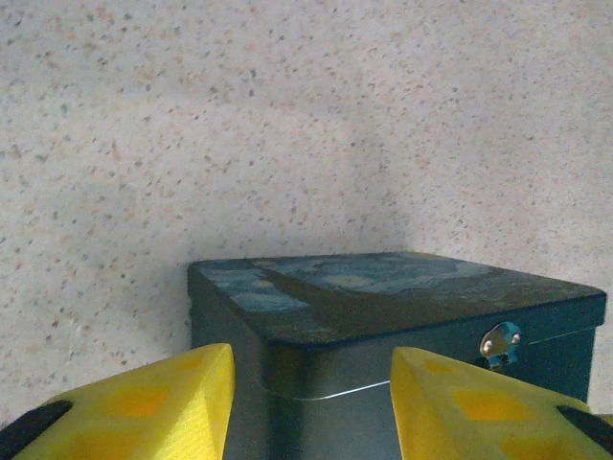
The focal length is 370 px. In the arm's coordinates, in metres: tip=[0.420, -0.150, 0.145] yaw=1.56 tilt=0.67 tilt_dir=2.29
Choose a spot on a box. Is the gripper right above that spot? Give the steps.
Box: pixel (313, 326)
Spot straight below the gripper: (299, 358)
Error right in the image ~ 0.011 m
Error up in the image ~ 0.004 m
Image right, in the arm's axes = (cos(yaw), sin(yaw)) = (cos(1.56), sin(1.56)) = (0.011, 1.000)
Image up, in the arm's axes = (-sin(yaw), cos(yaw)) = (-1.000, 0.011)
Move = error right * image right + error up * image up = 0.011 * (0.011, 1.000) + 0.004 * (-1.000, 0.011) = (-0.004, 0.011) m
Target = tip + move = (0.420, -0.150) + (-0.004, 0.011) = (0.416, -0.139) m
Distance to move = sqrt((-0.004)**2 + 0.011**2) = 0.012 m
Lined up (within 0.02 m)? 0.012 < 0.02, so yes
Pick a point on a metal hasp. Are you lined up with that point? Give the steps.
Metal hasp: pixel (499, 345)
Spot straight below the gripper: (299, 358)
Error right in the image ~ 0.081 m
Error up in the image ~ -0.010 m (as if seen from straight overhead; perspective puts the point's pixel above the landing spot)
Image right, in the arm's axes = (cos(yaw), sin(yaw)) = (cos(1.56), sin(1.56)) = (0.011, 1.000)
Image up, in the arm's axes = (-sin(yaw), cos(yaw)) = (-1.000, 0.011)
Move = error right * image right + error up * image up = 0.081 * (0.011, 1.000) + (-0.010) * (-1.000, 0.011) = (0.011, 0.081) m
Target = tip + move = (0.420, -0.150) + (0.011, 0.081) = (0.431, -0.069) m
Distance to move = sqrt(0.011**2 + 0.081**2) = 0.082 m
Lined up (within 0.02 m)? 0.082 >= 0.02, so no
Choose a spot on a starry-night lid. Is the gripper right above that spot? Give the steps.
Starry-night lid: pixel (327, 299)
Spot straight below the gripper: (299, 358)
Error right in the image ~ 0.030 m
Error up in the image ~ 0.005 m
Image right, in the arm's axes = (cos(yaw), sin(yaw)) = (cos(1.56), sin(1.56)) = (0.011, 1.000)
Image up, in the arm's axes = (-sin(yaw), cos(yaw)) = (-1.000, 0.011)
Move = error right * image right + error up * image up = 0.030 * (0.011, 1.000) + 0.005 * (-1.000, 0.011) = (-0.005, 0.030) m
Target = tip + move = (0.420, -0.150) + (-0.005, 0.030) = (0.415, -0.120) m
Distance to move = sqrt((-0.005)**2 + 0.030**2) = 0.030 m
Lined up (within 0.02 m)? 0.030 >= 0.02, so no
